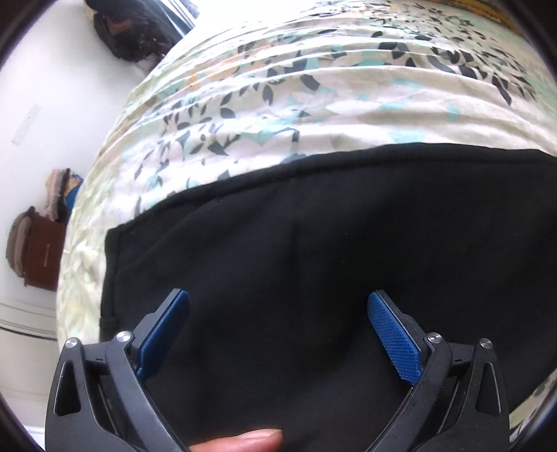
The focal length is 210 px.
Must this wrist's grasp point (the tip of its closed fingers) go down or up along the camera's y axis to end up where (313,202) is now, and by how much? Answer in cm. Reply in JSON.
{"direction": "up", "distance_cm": 5.2}

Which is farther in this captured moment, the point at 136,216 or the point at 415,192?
the point at 136,216

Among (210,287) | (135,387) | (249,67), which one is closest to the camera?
(135,387)

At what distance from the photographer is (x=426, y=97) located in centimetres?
12.9

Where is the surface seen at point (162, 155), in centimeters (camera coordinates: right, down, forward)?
(-14.1, -9.3, 23.0)

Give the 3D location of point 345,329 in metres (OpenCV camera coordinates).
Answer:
(0.037, 0.053, 0.101)

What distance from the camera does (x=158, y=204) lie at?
0.183 m

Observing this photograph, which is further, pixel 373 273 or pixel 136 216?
pixel 136 216

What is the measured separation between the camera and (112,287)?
0.548ft

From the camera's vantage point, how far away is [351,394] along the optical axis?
0.276 feet

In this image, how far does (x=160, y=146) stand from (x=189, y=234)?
0.560ft

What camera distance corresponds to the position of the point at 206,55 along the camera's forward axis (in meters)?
0.323

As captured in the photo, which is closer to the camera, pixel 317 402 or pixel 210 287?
pixel 317 402

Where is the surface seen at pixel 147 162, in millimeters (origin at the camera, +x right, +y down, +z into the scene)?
(-173, -92, 243)

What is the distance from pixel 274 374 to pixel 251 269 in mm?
64

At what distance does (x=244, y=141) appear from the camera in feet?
0.581

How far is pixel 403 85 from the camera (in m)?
0.140

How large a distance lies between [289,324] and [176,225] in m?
0.116

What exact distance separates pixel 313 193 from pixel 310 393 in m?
0.120

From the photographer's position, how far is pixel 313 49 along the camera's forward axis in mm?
200

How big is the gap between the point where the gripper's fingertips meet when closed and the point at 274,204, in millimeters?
51

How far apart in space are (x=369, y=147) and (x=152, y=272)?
19.2 centimetres

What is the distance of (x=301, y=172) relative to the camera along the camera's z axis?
0.139 metres

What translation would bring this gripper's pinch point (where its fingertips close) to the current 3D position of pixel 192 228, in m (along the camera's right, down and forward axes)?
(-0.062, -0.036, 0.022)

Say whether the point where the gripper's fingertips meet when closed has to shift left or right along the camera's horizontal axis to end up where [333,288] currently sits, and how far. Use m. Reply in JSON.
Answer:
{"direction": "right", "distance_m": 0.031}

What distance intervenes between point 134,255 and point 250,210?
0.416 feet

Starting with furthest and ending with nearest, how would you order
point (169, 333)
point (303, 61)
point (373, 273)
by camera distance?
point (303, 61), point (373, 273), point (169, 333)
